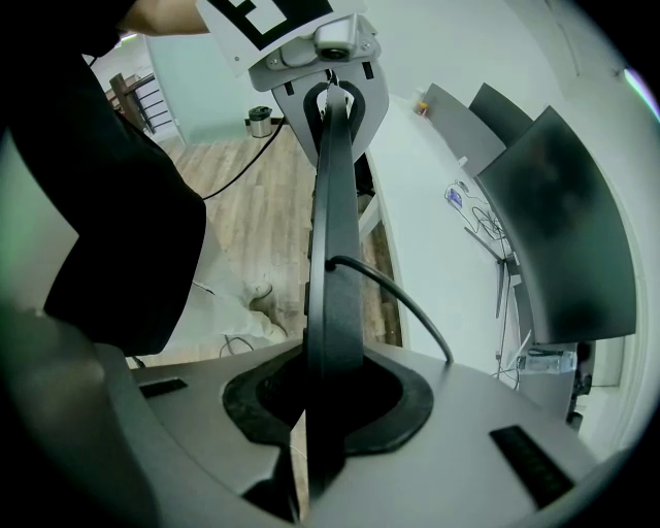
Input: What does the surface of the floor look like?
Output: It has a light brown wood-plank pattern.
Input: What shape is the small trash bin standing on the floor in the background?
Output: Roughly cylindrical
Input: Estimate how far from the lens the spot seen at (334, 249) is. Reply in plain English.
Output: Approximately 9.1 centimeters.
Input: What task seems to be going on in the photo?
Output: A person appears to be handling or setting up a gripper device beside a desk, with no object being grasped.
